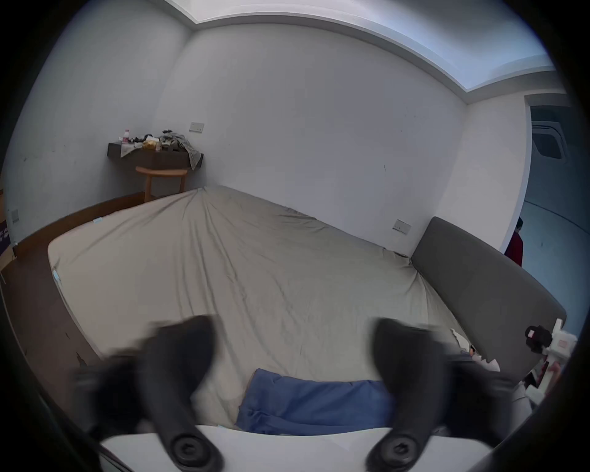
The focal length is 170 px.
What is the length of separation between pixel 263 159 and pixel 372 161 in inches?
36.89

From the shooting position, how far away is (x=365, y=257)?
1.128 metres

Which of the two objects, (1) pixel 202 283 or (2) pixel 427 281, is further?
(2) pixel 427 281

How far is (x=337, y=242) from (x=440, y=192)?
1169 mm

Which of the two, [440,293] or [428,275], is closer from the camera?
[440,293]

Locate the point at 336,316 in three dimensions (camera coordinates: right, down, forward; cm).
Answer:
(14.3, 27.1, 55.0)

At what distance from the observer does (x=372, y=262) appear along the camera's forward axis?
1096 millimetres

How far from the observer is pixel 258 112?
1256mm

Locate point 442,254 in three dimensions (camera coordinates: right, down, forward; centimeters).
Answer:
(115.4, 14.1, 105.8)

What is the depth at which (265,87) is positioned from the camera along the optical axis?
1.162 meters

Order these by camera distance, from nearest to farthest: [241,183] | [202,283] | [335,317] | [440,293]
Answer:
[202,283], [335,317], [440,293], [241,183]

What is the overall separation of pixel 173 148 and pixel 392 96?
193.5 cm

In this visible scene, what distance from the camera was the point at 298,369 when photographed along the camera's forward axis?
33.8 centimetres

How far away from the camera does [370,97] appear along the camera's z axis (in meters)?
1.088

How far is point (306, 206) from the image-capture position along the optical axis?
1508 millimetres

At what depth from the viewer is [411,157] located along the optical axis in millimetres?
1209

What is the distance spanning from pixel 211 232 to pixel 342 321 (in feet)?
2.170

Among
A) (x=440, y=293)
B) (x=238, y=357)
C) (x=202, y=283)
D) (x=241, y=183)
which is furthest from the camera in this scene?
(x=241, y=183)

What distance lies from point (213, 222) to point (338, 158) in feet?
3.557

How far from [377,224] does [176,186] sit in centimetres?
183.1

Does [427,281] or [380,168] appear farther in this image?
[380,168]

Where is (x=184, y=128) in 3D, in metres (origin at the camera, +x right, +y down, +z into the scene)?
(-1.156, -1.136, 1.358)

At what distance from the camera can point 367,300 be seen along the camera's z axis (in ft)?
2.259
